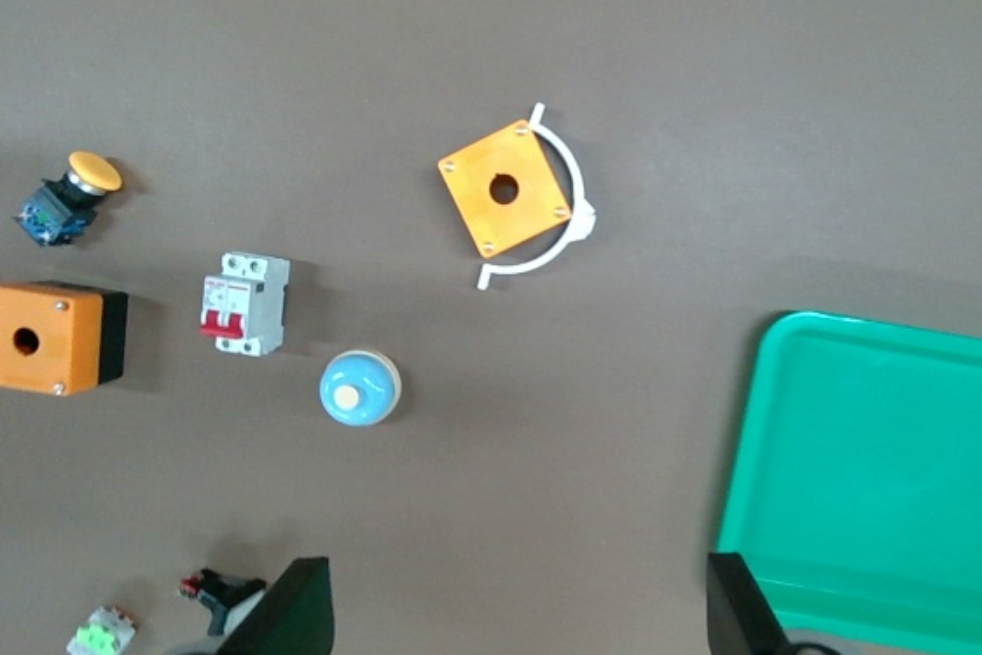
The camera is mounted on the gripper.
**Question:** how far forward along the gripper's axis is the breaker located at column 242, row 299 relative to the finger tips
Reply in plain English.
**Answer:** Measured along the approach axis, the fingertips are short of the breaker located at column 242, row 299 by 347mm.

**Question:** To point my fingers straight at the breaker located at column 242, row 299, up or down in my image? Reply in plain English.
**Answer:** Aiming the end effector at the breaker located at column 242, row 299 requires, in the camera image, a move up.

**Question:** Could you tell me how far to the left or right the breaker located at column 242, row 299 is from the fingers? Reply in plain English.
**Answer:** The horizontal offset in the image from the tool tip to the breaker located at column 242, row 299 is 226mm to the left.

